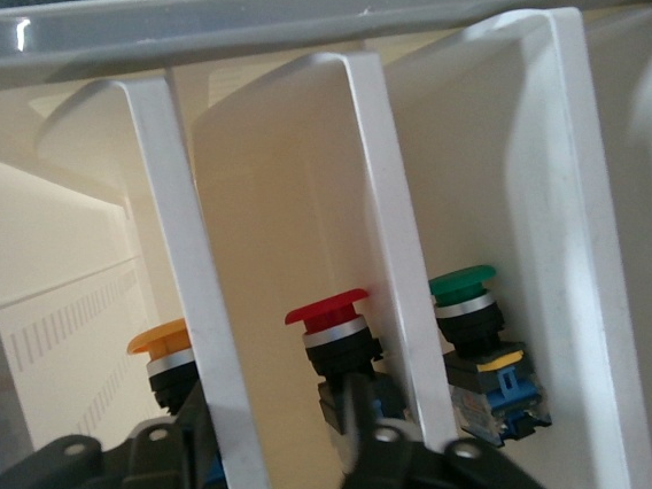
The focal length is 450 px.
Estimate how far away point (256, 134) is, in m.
0.224
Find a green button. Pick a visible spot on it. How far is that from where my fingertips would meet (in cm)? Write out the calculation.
Where the fingertips would meet: pixel (283, 413), depth ≈ 16.4 cm
Green button: pixel (459, 286), depth ≈ 20.7 cm
Forward = object depth - fingertip depth = 20.7 - 16.4 = 4.3 cm
Right of the fingertips ≈ 7.9 cm
Down from the fingertips ≈ -4.3 cm
Distance = sqrt(forward^2 + right^2 + down^2) = sqrt(4.3^2 + 7.9^2 + (-4.3)^2) = 10.0 cm
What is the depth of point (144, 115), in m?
0.124
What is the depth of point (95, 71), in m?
0.123
